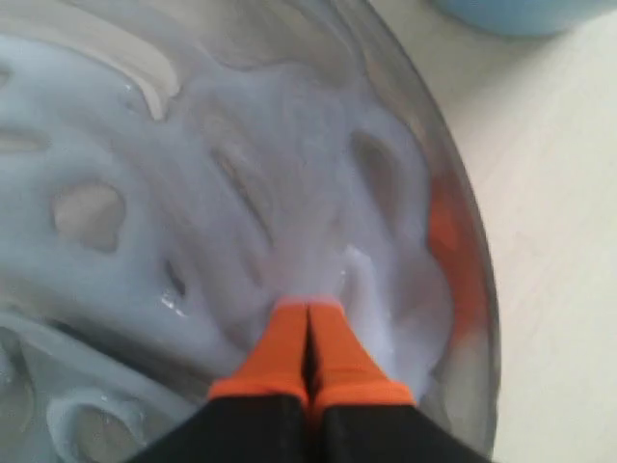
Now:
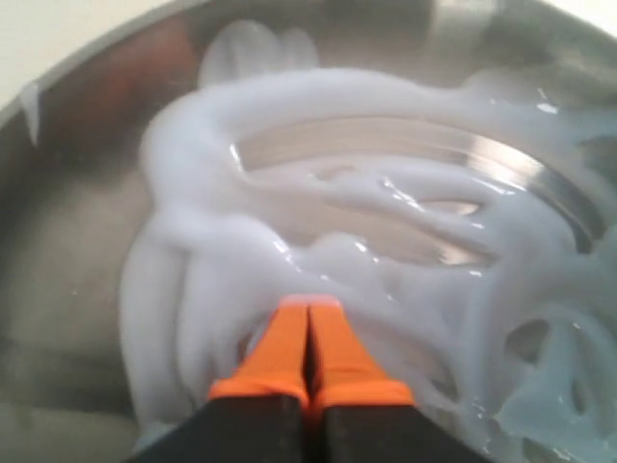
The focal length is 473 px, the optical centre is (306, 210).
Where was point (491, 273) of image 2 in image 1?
[43, 158]
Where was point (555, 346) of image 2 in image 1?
[145, 230]
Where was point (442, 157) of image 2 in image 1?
out of view
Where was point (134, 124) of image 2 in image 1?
out of view
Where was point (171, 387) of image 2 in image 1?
out of view
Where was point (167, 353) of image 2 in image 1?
out of view
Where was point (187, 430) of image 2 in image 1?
on the gripper
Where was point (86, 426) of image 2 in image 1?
out of view
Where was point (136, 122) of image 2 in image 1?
out of view
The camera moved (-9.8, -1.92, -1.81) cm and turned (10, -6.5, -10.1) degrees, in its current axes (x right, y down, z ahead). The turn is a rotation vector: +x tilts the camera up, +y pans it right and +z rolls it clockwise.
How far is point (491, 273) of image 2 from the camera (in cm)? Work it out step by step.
Same point in image 1: (43, 158)
Lens distortion: small
With the camera's turn undone = (43, 158) rotated by (-10, 6.5, 10.1) degrees = (117, 203)
Disparity in x = 117 - 491 = -374 px
Pixels from centre = 117 - 306 = -189 px
Depth = (focal length * move right - pixels from centre * move ahead) / disparity = (473 * (-9.8) - (-189) * (-1.81)) / (-374) = (-4635.4 - 342.09) / (-374) = -4977.49 / (-374) = 13.3 cm
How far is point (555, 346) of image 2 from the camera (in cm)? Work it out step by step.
Same point in image 1: (145, 230)
Lens distortion: small
With the camera's turn undone = (145, 230) rotated by (-10, 6.5, 10.1) degrees = (192, 288)
Disparity in x = 192 - 555 = -363 px
Pixels from centre = 192 - 306 = -114 px
Depth = (focal length * move right - pixels from centre * move ahead) / disparity = (473 * (-9.8) - (-114) * (-1.81)) / (-363) = (-4635.4 - 206.34) / (-363) = -4841.74 / (-363) = 13.3 cm
